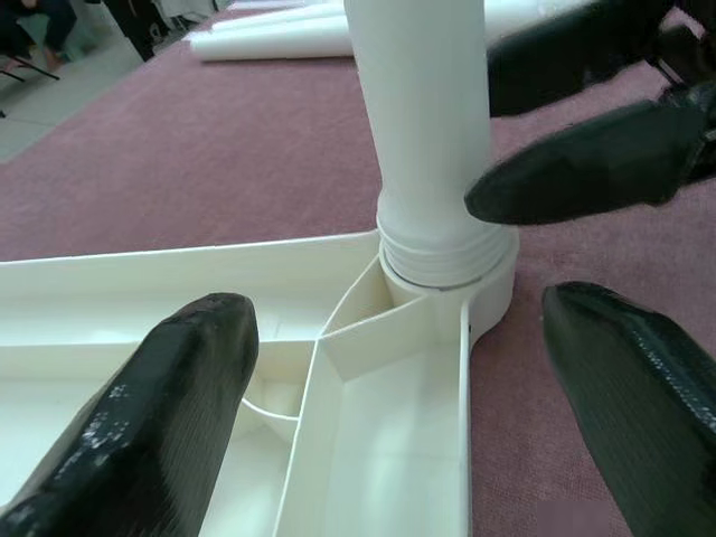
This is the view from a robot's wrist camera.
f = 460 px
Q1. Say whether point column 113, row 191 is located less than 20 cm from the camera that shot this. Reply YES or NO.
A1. NO

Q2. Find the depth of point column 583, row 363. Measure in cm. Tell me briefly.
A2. About 8.4 cm from the camera.

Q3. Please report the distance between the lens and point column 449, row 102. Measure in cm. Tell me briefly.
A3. 13.8 cm or so.

